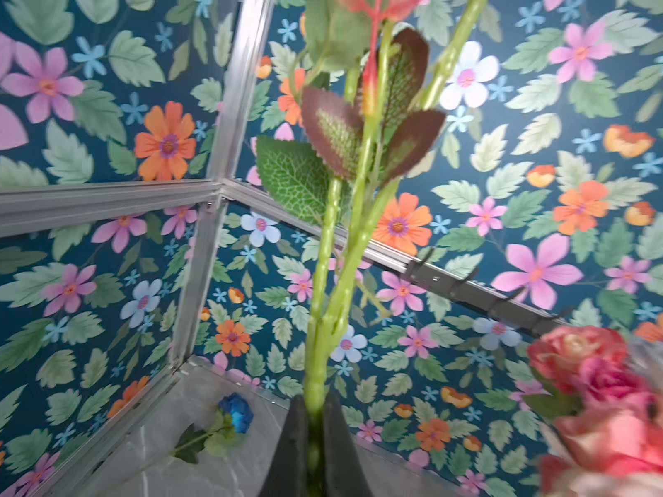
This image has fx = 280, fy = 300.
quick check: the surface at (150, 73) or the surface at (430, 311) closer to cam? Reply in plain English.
That's the surface at (150, 73).
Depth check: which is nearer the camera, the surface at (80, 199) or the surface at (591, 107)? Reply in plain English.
Should be the surface at (80, 199).
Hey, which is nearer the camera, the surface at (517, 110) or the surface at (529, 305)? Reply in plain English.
That's the surface at (517, 110).
